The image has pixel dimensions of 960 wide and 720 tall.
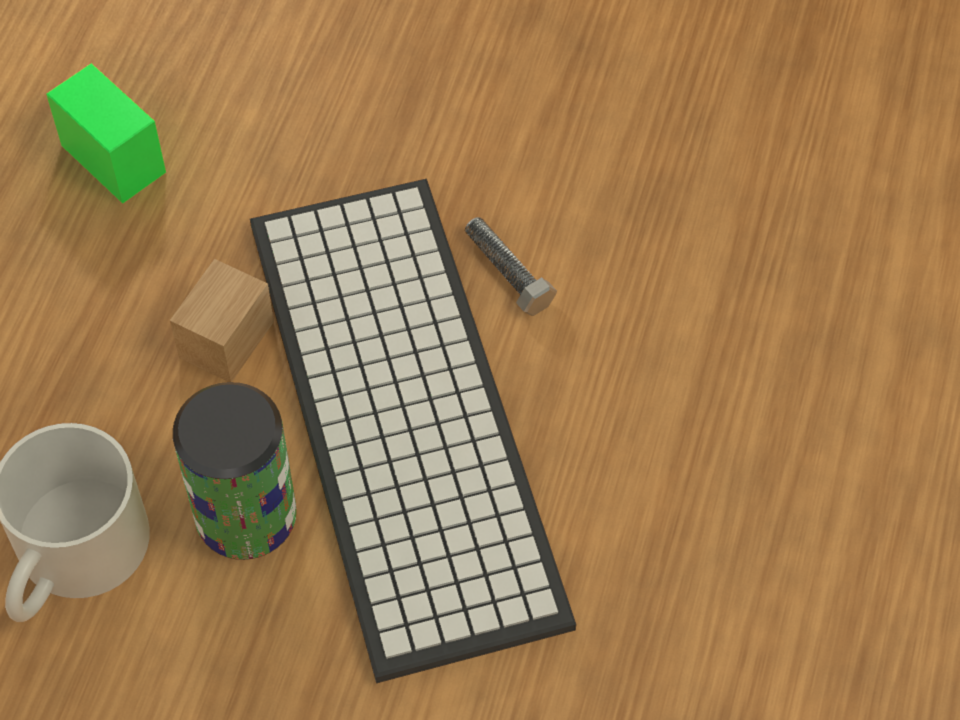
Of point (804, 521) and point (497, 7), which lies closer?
point (804, 521)

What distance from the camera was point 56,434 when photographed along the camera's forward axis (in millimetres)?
1209

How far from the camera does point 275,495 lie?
1186 millimetres

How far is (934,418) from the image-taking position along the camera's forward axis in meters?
1.298

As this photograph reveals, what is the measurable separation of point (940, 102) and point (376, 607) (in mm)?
583

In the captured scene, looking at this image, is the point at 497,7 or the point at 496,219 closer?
the point at 496,219

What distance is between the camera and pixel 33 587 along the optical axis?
4.036ft

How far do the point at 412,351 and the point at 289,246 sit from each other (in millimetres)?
121

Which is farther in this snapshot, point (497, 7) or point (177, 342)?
point (497, 7)

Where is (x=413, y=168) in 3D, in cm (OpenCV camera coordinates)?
(-4.8, -13.9, 140.1)

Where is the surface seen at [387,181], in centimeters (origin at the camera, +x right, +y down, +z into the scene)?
(-6.7, -12.9, 139.5)

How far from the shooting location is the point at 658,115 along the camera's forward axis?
56.22 inches

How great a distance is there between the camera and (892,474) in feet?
4.188

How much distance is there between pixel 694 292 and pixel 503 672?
31.4 cm

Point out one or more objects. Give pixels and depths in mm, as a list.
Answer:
- mug (68, 505): 1255 mm
- block (107, 132): 1338 mm

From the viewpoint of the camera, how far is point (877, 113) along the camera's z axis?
1.430 meters

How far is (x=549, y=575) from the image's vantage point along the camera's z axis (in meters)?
1.222

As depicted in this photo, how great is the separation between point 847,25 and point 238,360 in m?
0.541
